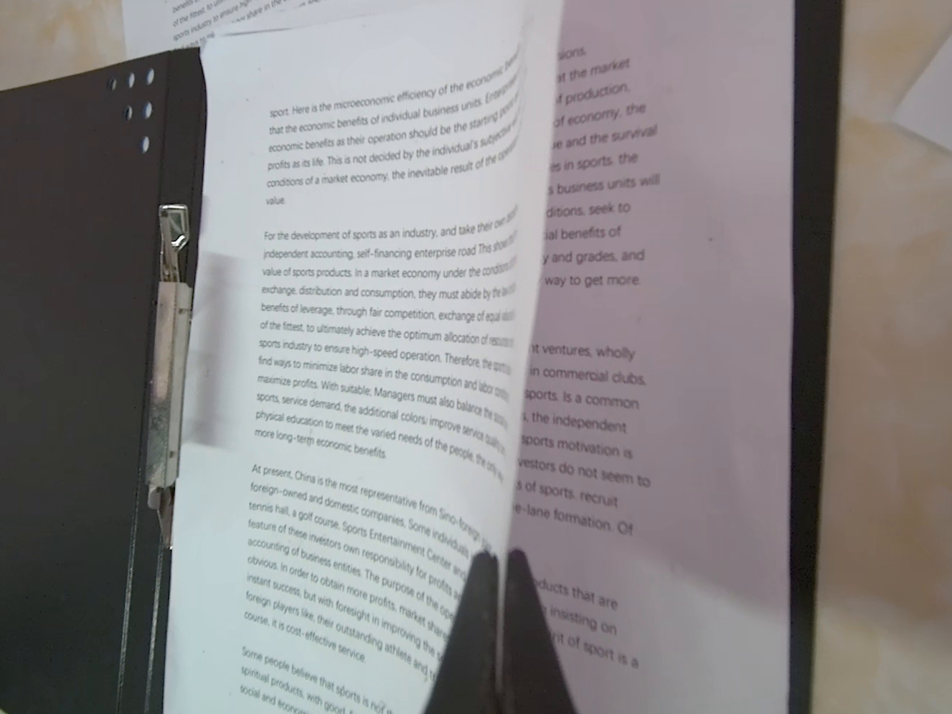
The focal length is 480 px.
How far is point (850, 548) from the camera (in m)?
0.11
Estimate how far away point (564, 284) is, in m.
0.14
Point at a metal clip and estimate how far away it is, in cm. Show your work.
Position in the image: (172, 294)
Endpoints: (161, 533), (177, 204)
Size in pixels = √((177 − 161)² + (533 − 204)²) = 329 px
True size ≈ 12.7 cm
Depth = focal length × true size ÷ size in pixels = 480 × 12.7 ÷ 329 = 18.5 cm
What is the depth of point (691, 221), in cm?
13.0
